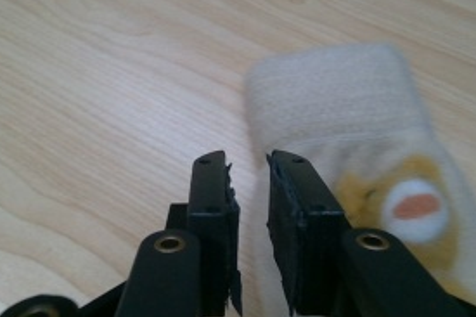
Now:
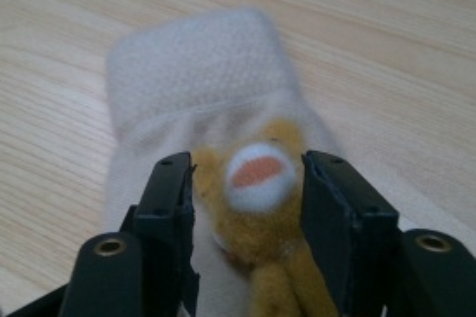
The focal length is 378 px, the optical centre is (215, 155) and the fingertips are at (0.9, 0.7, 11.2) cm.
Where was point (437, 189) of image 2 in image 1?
out of view
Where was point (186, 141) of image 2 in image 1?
[332, 165]
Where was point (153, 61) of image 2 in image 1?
[300, 86]
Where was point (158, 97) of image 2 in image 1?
[307, 122]
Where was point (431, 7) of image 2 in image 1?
out of view
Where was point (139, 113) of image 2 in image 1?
[288, 134]
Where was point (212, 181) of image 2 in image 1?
[359, 206]
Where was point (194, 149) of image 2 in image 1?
[340, 174]
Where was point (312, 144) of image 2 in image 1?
[445, 181]
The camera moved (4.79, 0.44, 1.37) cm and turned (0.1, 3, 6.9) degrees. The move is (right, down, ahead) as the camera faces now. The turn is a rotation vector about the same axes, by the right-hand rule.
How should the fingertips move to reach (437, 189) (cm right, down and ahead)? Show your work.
Match in image 1: out of view, so can't triangulate
Depth ~ 14.1 cm
Right of the camera = (x - centre x) * depth / focal length = (437 - 215) * 14.1 / 378 = 8.3 cm
Down from the camera = (y - centre y) * depth / focal length = (189 - 155) * 14.1 / 378 = 1.3 cm
Offset = (right, down, depth) - fingertips = (8.3, 1.3, 14.1) - (0.9, 0.7, 11.2) = (7.4, 0.6, 2.9) cm
If I closed now, would that point be between the fingertips? no
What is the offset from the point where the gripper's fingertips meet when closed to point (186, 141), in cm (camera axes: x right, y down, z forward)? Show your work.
Match in image 1: (332, 165)
Lens distortion: small
Without the rotation = (332, 165) rotated by (-0.1, -3, -6.9) degrees = (311, 153)
Disparity in x = 311 - 186 = 125 px
Pixels from centre = 311 - 215 = 96 px
Depth = (focal length * move right - pixels from centre * move ahead) / disparity = (378 * 4.79 - 96 * 1.37) / 125 = (1810.62 - 131.52) / 125 = 1679.1 / 125 = 13.4 cm
Right of the camera = (x - centre x) * depth / focal length = (186 - 215) * 13.4 / 378 = -1.0 cm
Down from the camera = (y - centre y) * depth / focal length = (141 - 155) * 13.4 / 378 = -0.5 cm
Offset = (right, down, depth) - fingertips = (-1.0, -0.5, 13.4) - (0.9, 0.7, 11.2) = (-1.9, -1.2, 2.2) cm
If I closed now, would that point be between the fingertips? no
